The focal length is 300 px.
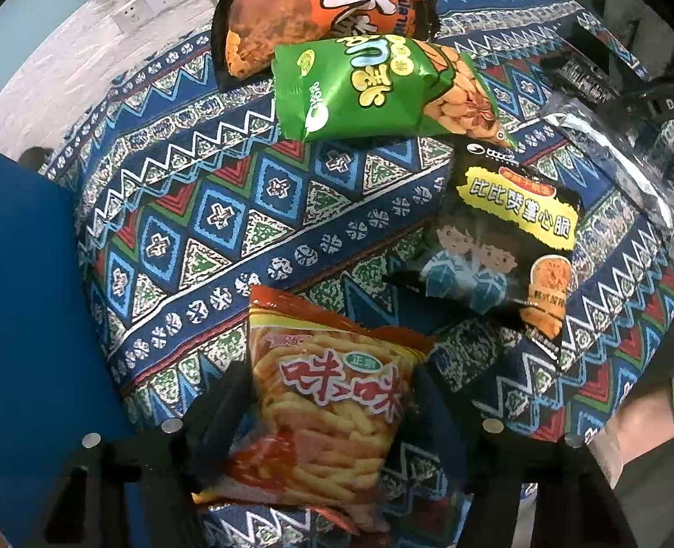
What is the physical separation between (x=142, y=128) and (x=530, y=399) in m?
0.282

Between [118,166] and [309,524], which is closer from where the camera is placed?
[309,524]

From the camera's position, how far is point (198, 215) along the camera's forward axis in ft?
0.470

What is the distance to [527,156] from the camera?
158 mm

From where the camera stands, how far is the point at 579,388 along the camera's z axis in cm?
10.7

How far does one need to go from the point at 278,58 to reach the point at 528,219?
6.05 inches

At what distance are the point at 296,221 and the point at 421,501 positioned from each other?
0.492 ft

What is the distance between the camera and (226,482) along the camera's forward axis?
0.074 meters

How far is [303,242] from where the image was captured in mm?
144

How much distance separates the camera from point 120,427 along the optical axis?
0.118 metres

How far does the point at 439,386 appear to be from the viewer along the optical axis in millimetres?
89

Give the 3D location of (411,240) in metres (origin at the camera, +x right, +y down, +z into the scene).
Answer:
(0.038, -0.017, 0.147)

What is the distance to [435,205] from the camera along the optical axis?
152 mm

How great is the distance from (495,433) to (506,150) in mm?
167

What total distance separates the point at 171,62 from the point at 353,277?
223 mm

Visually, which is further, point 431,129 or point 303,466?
point 431,129

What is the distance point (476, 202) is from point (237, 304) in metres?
0.120

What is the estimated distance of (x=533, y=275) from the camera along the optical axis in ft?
0.356

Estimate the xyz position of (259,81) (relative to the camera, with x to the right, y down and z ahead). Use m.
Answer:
(-0.053, -0.134, 0.171)

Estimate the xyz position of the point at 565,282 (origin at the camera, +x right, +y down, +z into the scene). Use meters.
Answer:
(0.100, 0.002, 0.103)

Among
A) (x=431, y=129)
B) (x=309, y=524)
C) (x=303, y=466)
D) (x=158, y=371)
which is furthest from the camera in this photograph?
(x=431, y=129)

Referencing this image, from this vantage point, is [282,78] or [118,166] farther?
[118,166]

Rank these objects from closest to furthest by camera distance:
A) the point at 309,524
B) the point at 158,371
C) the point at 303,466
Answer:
the point at 303,466 → the point at 309,524 → the point at 158,371
